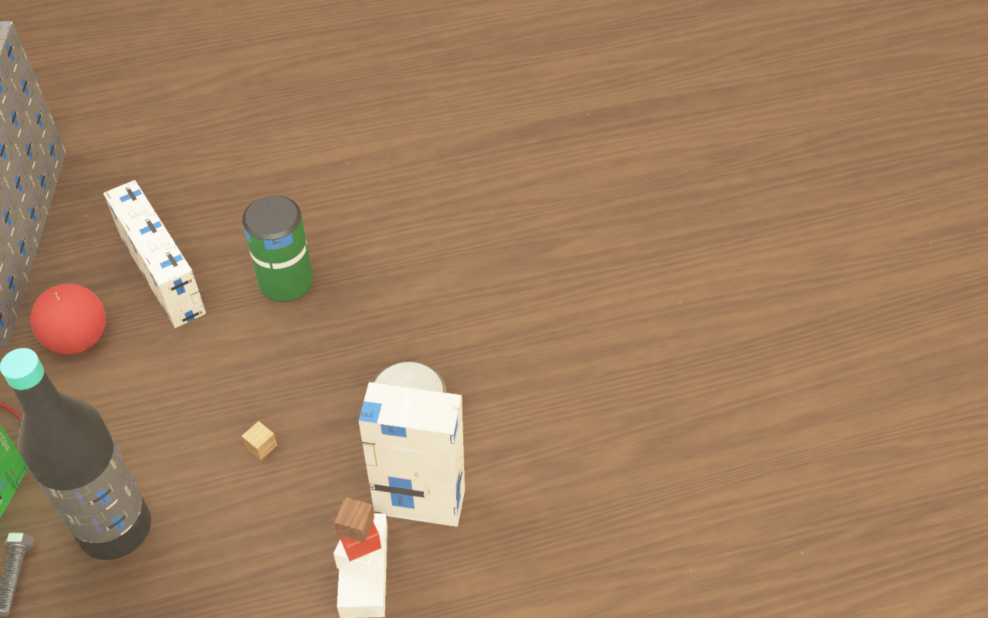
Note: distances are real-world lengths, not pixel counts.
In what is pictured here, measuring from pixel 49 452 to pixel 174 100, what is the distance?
0.703 metres

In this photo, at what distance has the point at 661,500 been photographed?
120.5 centimetres

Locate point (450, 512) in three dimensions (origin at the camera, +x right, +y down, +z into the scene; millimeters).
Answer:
(-44, 207, 1161)

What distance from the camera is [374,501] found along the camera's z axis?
1169 mm

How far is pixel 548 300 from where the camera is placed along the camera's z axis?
1363mm

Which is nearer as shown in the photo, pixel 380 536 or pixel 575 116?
pixel 380 536

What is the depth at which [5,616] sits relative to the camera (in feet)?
3.666

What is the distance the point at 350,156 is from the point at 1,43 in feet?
1.433

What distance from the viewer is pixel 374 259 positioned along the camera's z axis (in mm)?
1399

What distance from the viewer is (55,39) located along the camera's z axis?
164.3 centimetres

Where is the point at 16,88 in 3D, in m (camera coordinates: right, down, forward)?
(-0.565, -0.261, 1.346)

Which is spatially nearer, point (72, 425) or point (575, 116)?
point (72, 425)

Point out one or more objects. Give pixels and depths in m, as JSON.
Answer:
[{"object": "block", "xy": [259, 440], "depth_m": 1.217}, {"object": "box", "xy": [414, 453], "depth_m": 1.074}]

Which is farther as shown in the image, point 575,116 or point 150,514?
point 575,116

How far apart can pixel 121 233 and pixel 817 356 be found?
0.843m

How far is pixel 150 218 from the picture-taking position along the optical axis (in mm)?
1328

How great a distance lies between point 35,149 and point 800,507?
99.6cm

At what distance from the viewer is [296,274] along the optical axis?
132.5 centimetres
